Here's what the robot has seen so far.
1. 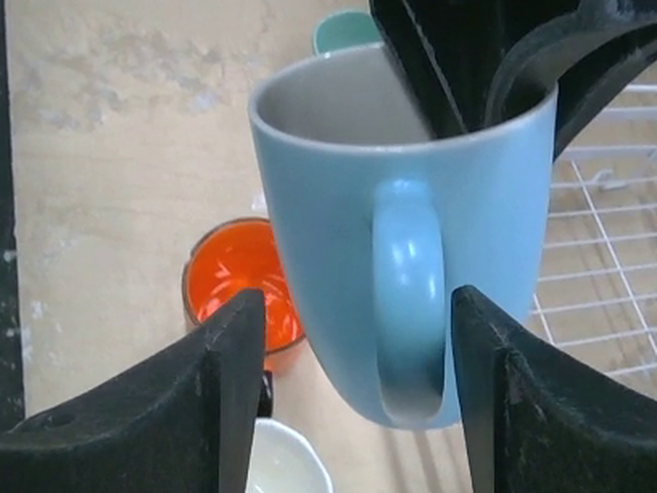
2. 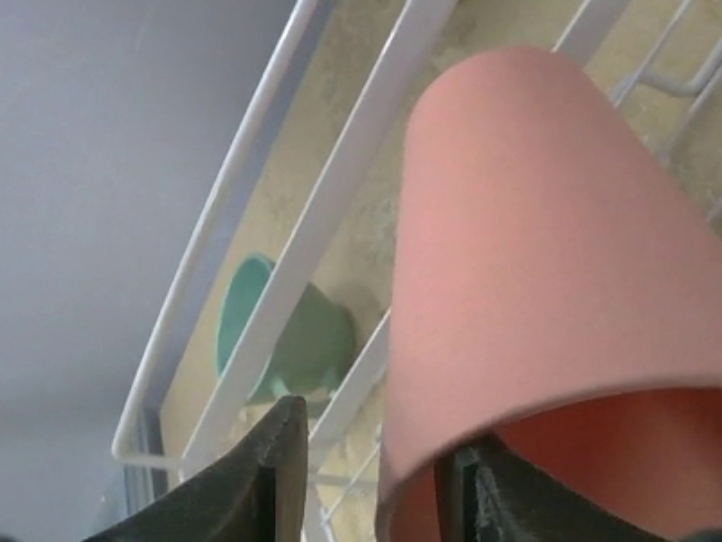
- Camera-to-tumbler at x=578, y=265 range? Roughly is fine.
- approximately 121 millimetres
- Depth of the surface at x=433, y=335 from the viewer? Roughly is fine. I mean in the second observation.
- approximately 131 millimetres
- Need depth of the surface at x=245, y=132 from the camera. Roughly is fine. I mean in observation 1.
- approximately 539 millimetres
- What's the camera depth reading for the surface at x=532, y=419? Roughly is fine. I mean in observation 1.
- approximately 78 millimetres
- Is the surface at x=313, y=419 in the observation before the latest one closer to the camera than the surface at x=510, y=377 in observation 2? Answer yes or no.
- no
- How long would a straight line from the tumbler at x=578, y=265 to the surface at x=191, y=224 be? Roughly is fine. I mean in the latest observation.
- approximately 585 millimetres
